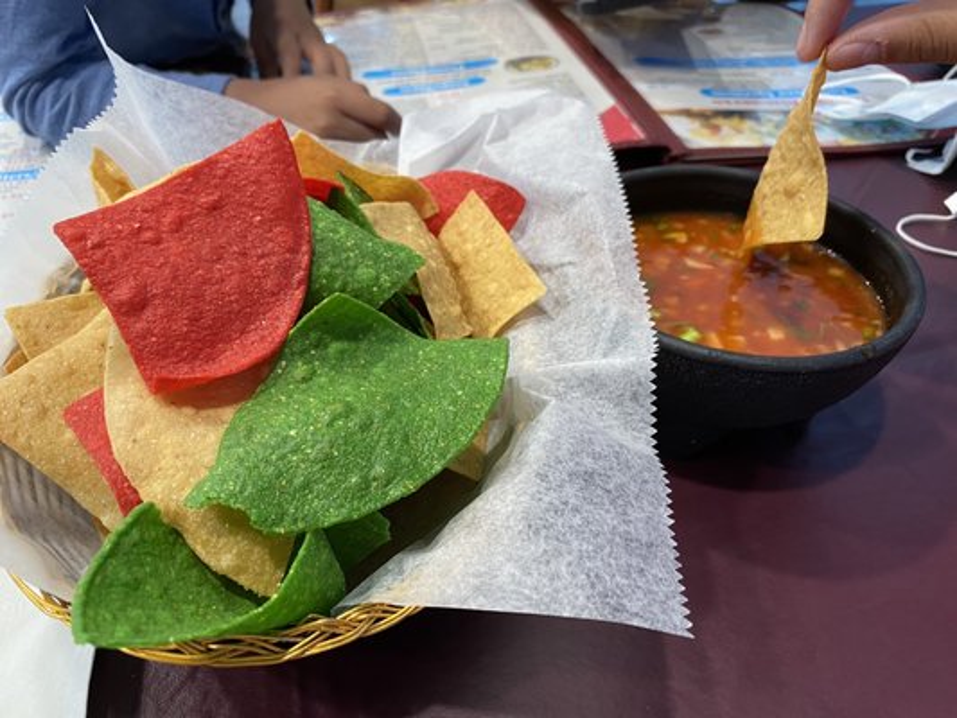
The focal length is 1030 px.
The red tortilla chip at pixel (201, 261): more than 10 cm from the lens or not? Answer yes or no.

yes

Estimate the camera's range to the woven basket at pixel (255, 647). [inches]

about 10.3 in

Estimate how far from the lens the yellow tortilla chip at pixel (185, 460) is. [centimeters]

about 29.2 cm

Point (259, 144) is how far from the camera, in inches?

about 12.7 in

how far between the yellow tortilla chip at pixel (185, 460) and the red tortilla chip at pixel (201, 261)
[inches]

about 2.4 in

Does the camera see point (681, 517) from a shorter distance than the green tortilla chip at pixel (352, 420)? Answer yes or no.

no

